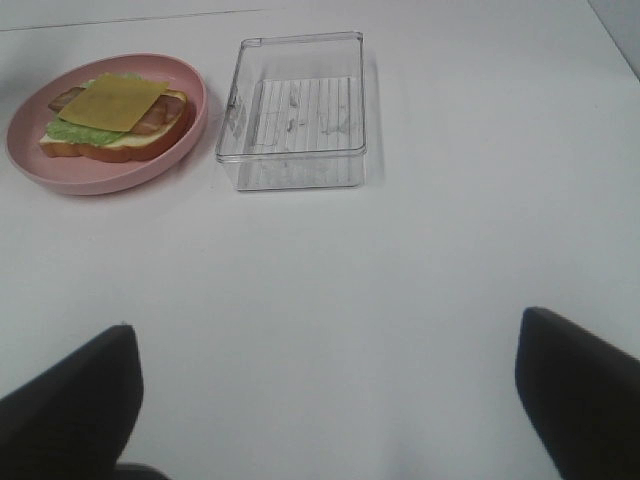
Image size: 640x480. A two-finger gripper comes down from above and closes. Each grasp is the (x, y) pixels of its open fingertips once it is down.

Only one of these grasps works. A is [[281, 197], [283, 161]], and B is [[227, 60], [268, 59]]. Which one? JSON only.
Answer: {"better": "A", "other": "finger_hits_object"}

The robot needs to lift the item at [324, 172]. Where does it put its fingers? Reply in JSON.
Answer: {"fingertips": [[222, 111], [258, 106]]}

